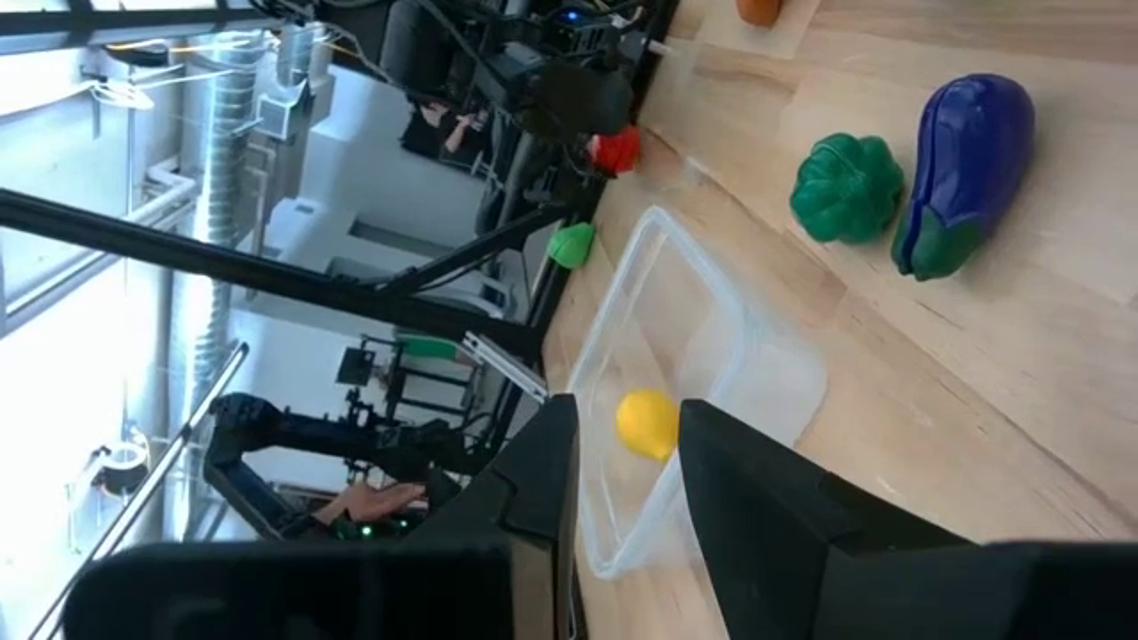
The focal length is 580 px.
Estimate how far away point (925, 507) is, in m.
0.215
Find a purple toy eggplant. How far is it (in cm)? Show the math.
Position in the image: (978, 121)
Edge pixels: (945, 276), (990, 75)
Apparent span = √((990 − 945)² + (276 − 75)²) = 206 px
Actual span ≈ 7.2 cm
Depth = focal length × actual span ÷ apparent span = 580 × 7.2 ÷ 206 = 20.3 cm
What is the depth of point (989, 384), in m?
0.204
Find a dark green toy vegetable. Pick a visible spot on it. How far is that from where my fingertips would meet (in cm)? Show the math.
Where the fingertips would meet: at (620, 422), depth ≈ 10.9 cm
Dark green toy vegetable: at (850, 178), depth ≈ 24.8 cm
Forward = object depth − fingertip depth = 24.8 − 10.9 = 13.9 cm
Right of the fingertips ≈ 11.4 cm
Down from the fingertips ≈ -8.2 cm
Distance = √(forward² + right² + down²) = √(13.9² + 11.4² + (-8.2)²) = 19.8 cm
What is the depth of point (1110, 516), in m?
0.163
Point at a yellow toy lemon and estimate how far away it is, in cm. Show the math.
Position in the image: (646, 411)
Edge pixels: (648, 390), (648, 456)
Apparent span = 456 − 390 = 66 px
Actual span ≈ 4.3 cm
Depth = focal length × actual span ÷ apparent span = 580 × 4.3 ÷ 66 = 37.8 cm
